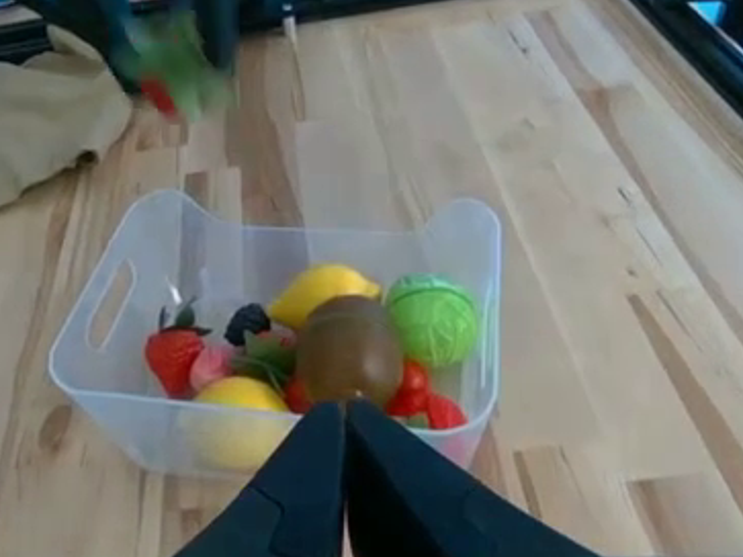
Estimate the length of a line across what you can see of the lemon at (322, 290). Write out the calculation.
Actual size ~ 5.6 cm
Endpoints: (269, 310), (363, 275)
Size in pixels = sqrt((363 - 269)**2 + (310 - 275)**2) = 100 px
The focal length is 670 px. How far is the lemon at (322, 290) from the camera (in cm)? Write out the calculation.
Distance from the camera = focal length * actual size / size in pixels = 670 * 5.6 / 100 = 37.5 cm
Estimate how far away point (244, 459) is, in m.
0.31
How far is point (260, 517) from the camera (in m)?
0.07
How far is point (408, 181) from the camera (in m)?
0.48
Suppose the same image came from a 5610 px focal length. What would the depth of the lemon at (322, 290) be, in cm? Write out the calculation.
Distance from the camera = focal length * actual size / size in pixels = 5610 * 5.6 / 100 = 314.2 cm
